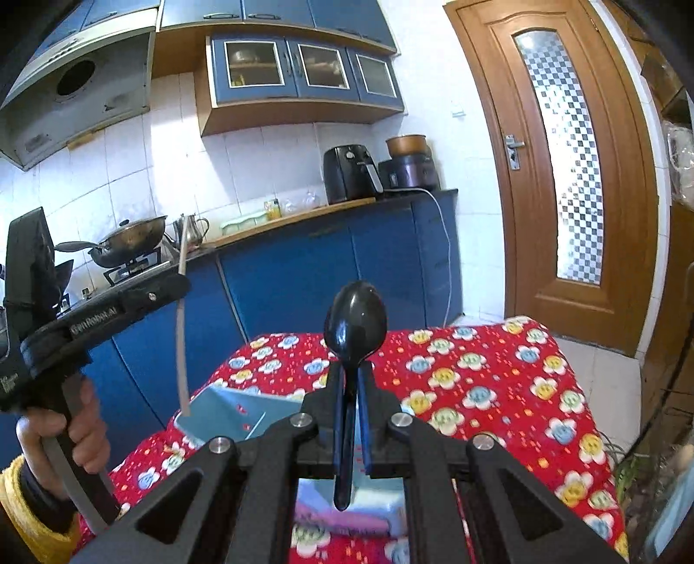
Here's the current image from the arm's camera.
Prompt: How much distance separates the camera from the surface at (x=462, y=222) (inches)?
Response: 53.5 in

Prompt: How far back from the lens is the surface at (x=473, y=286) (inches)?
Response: 57.9 in

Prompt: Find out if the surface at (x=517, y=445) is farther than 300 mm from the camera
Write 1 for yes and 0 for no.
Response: 0

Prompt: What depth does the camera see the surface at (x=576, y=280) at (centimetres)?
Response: 95.0 cm

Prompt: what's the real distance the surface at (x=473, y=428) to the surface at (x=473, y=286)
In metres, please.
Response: 1.401 m

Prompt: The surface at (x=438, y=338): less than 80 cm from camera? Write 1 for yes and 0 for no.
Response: 1

